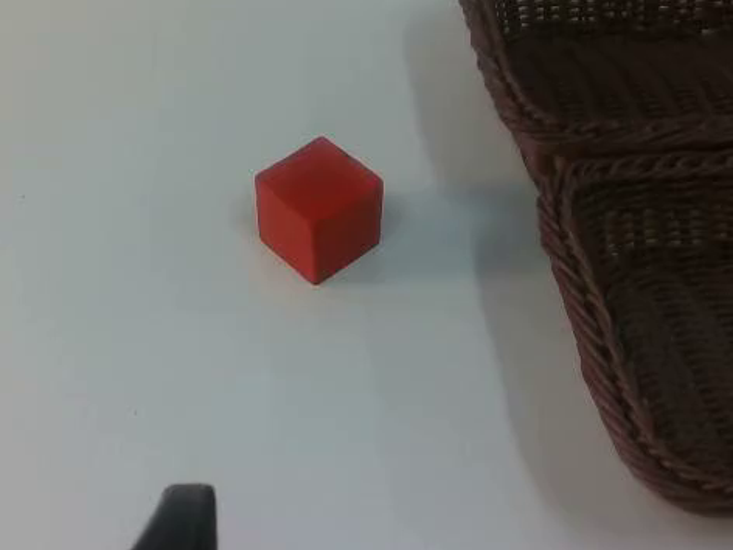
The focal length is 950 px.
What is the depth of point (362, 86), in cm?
62.2
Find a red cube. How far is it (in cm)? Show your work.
Position in the image: (320, 198)
Endpoints: (265, 243), (374, 173)
Span in pixels = √((374 − 265)² + (243 − 173)²) = 130 px
True span ≈ 7.2 cm
Depth = focal length × true span ÷ span in pixels = 950 × 7.2 ÷ 130 = 52.6 cm
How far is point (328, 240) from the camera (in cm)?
49.3
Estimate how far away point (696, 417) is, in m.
0.437
